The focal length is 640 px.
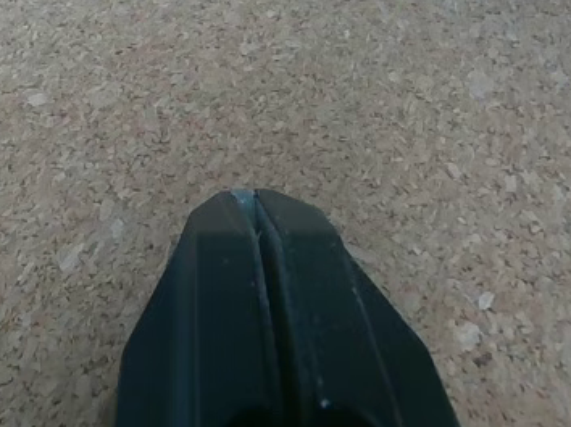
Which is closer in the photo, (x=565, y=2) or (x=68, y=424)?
(x=68, y=424)

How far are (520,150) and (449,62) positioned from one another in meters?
0.02

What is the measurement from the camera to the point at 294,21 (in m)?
0.13

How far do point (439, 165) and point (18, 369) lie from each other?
7.7 cm

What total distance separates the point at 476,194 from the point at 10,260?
7.9 cm

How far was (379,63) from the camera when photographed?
5.08 inches

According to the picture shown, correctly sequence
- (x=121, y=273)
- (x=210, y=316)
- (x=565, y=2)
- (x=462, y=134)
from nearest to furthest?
(x=210, y=316)
(x=121, y=273)
(x=462, y=134)
(x=565, y=2)

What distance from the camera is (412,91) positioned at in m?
0.13

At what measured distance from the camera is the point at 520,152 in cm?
12.0

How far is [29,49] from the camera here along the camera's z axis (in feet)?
0.40

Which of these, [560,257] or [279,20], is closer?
[560,257]

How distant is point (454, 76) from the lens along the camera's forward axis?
0.423 feet

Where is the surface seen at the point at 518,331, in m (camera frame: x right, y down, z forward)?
(0.034, 0.017, 0.101)

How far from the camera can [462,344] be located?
0.325 ft

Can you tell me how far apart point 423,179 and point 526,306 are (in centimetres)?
2.6

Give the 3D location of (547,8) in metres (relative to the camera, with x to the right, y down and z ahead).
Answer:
(0.057, -0.045, 0.143)

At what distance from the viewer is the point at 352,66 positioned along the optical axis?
0.13 m

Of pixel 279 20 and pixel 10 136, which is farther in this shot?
pixel 279 20

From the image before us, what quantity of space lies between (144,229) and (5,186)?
2.6 centimetres

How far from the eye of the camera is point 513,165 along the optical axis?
0.12 metres

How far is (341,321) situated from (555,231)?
5.7 centimetres

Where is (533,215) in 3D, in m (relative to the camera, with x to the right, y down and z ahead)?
(0.041, 0.000, 0.113)

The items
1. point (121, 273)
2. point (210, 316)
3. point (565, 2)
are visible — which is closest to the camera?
point (210, 316)
